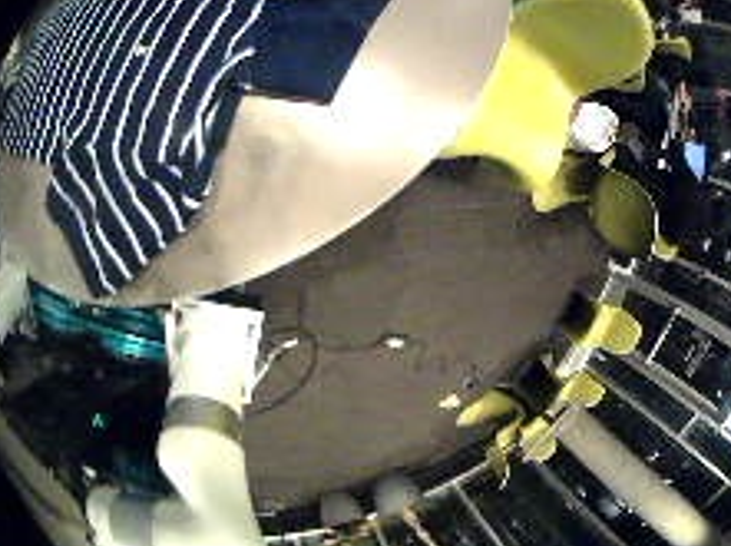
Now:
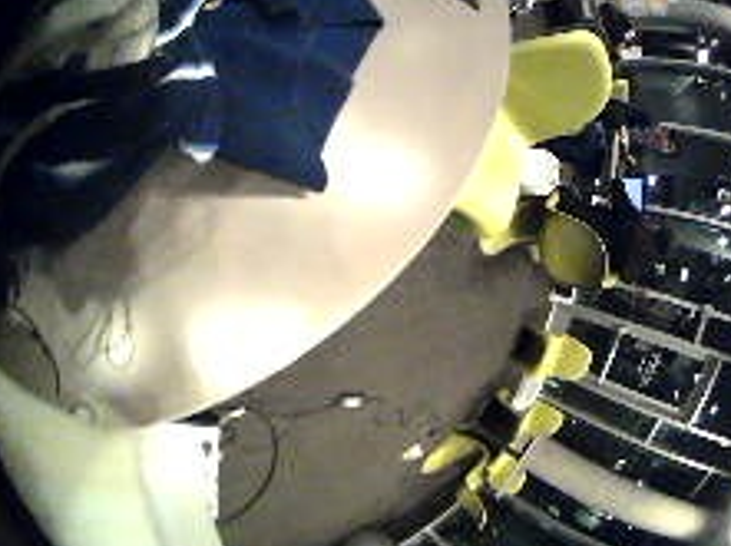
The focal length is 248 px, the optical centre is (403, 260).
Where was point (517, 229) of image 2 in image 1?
[570, 186]
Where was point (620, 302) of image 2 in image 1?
[678, 280]
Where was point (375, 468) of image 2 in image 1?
[412, 412]
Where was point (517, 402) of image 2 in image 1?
[561, 368]
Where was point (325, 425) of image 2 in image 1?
[369, 361]
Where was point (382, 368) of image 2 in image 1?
[426, 314]
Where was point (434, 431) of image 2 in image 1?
[474, 385]
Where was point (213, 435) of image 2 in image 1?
[257, 319]
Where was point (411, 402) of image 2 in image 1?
[454, 351]
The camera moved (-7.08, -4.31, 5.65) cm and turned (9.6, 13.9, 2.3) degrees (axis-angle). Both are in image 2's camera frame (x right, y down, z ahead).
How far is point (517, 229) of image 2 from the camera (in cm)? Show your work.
Match in image 1: (570, 186)
Lens distortion: too large to triangulate
Depth by eye ~ 162.7 cm
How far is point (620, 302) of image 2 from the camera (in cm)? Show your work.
Match in image 1: (678, 280)
Lens distortion: too large to triangulate
Depth by eye ~ 376.3 cm
